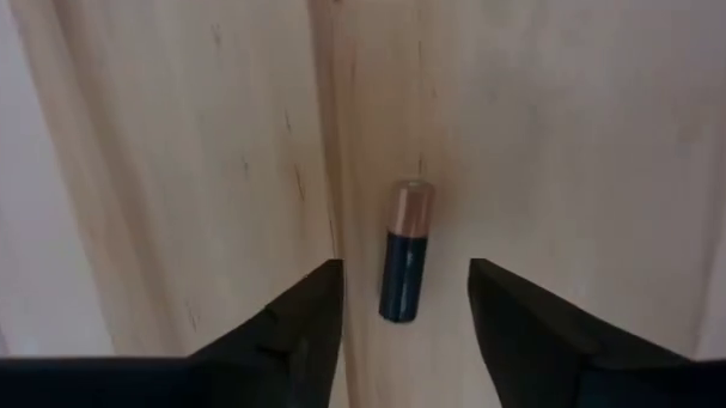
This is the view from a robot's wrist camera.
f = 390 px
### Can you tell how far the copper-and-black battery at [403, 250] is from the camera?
5.1 in.

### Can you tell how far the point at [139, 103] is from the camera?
5.1 in.

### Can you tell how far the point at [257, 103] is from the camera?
5.1 in.

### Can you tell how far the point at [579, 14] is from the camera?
4.7 in.

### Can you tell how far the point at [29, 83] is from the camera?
5.1 in.

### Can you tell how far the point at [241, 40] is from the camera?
4.9 in.

